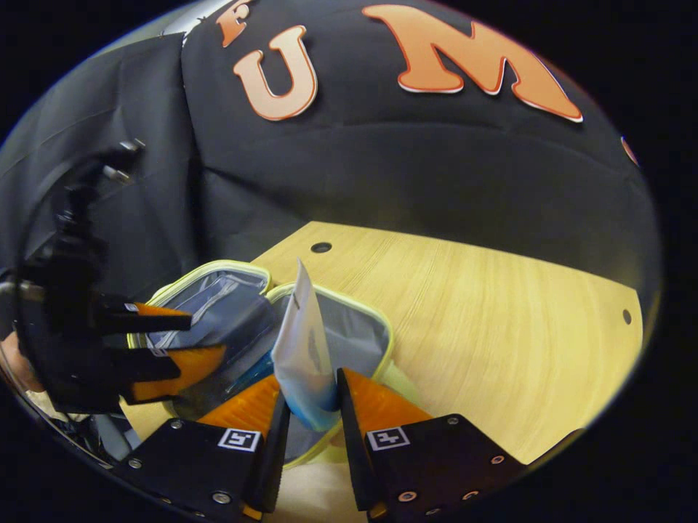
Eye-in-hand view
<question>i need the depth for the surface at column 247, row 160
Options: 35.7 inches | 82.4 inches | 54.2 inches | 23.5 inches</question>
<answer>23.5 inches</answer>
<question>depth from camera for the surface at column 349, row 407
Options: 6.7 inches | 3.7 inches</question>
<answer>3.7 inches</answer>
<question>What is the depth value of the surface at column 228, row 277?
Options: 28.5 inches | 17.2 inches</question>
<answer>17.2 inches</answer>
